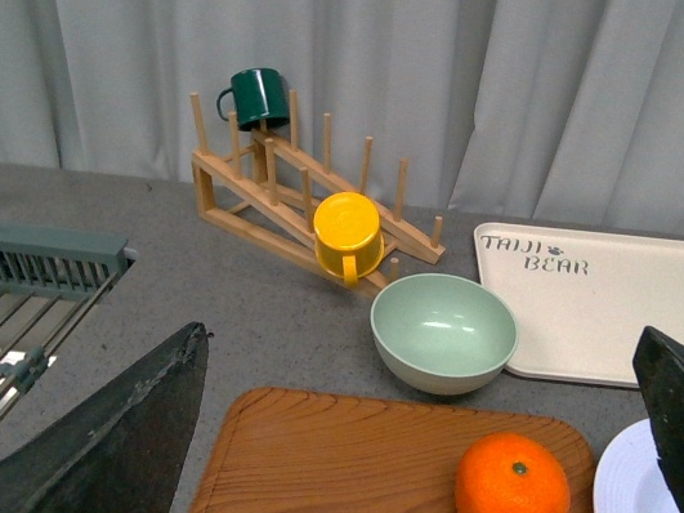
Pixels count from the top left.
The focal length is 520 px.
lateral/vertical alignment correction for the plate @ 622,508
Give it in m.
0.172 right; 0.278 down
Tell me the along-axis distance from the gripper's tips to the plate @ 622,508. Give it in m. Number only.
0.144
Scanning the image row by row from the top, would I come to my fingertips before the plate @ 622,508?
yes
